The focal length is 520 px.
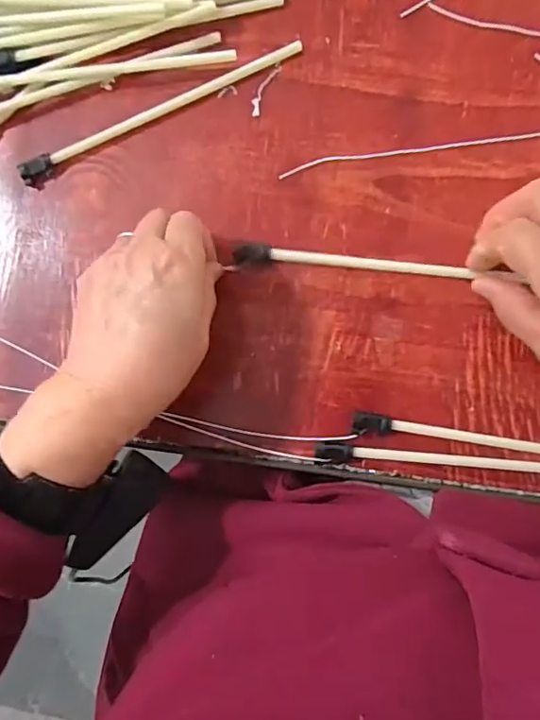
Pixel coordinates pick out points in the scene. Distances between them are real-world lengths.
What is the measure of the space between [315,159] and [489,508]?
229 millimetres

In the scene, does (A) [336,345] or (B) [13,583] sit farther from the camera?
(A) [336,345]

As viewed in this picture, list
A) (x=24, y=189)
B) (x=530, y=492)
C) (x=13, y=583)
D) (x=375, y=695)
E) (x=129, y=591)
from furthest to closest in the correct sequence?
(x=129, y=591) → (x=24, y=189) → (x=530, y=492) → (x=13, y=583) → (x=375, y=695)

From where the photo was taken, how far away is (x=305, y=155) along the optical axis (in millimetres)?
334

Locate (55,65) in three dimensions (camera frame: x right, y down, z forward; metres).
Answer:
(-0.144, -0.197, 0.350)

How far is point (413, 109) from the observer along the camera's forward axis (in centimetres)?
32.5

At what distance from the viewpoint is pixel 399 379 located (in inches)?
12.75

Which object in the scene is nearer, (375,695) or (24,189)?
(375,695)

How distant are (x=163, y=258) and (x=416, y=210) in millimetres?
160

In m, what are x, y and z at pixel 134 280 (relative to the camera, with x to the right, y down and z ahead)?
(-0.070, -0.041, 0.272)

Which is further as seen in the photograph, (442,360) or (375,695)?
(442,360)

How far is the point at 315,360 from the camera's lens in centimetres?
33.0

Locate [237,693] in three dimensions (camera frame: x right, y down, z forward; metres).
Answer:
(-0.010, 0.100, 0.157)

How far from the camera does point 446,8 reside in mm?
323

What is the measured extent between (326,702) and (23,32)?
40.9 cm

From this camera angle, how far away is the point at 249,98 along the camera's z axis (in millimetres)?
337

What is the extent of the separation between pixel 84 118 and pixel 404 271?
231mm

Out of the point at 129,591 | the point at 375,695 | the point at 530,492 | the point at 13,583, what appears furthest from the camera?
the point at 129,591

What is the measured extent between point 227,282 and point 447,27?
0.206 m

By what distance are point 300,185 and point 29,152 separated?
185mm

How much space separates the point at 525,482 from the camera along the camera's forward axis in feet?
1.023

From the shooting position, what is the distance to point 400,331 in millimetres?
324

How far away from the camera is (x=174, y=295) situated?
0.875 feet
